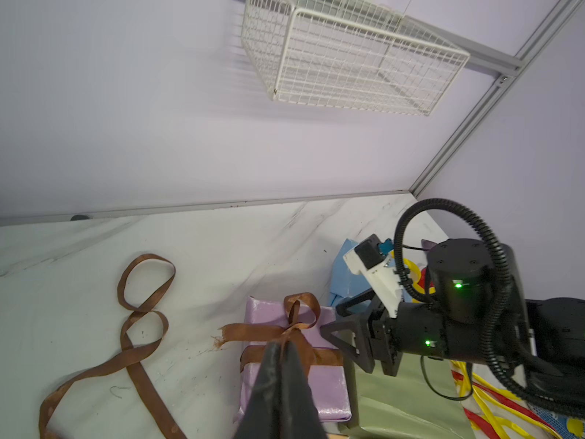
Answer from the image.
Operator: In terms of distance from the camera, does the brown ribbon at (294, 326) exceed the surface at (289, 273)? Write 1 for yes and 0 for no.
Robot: 0
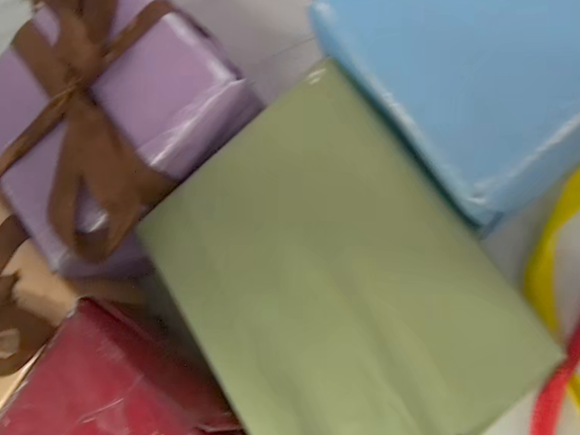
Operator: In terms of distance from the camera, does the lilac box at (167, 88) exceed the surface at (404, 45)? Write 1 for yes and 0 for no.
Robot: 1
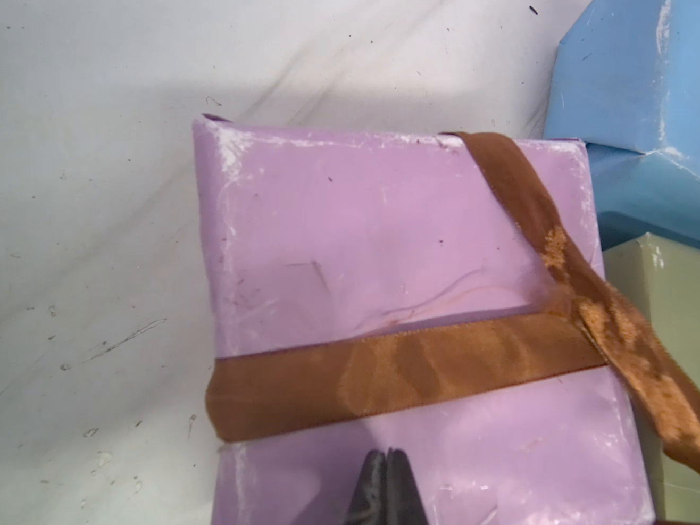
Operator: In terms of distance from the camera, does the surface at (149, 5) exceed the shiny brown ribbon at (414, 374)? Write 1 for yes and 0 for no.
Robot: 1
